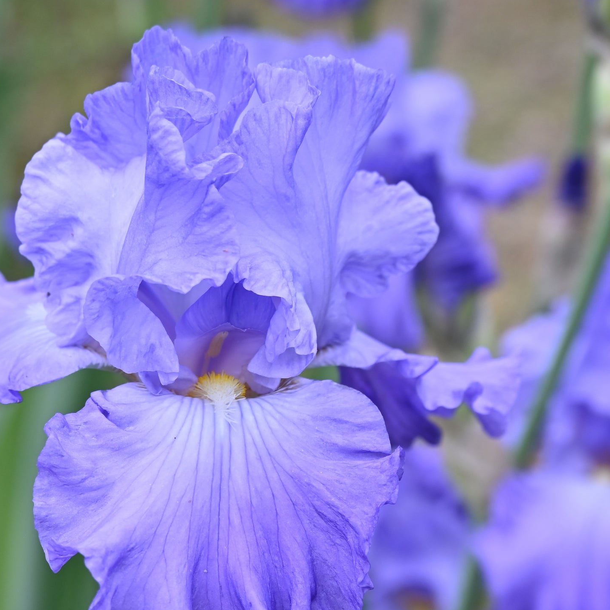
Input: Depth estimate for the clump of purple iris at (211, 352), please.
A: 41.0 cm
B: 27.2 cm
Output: A
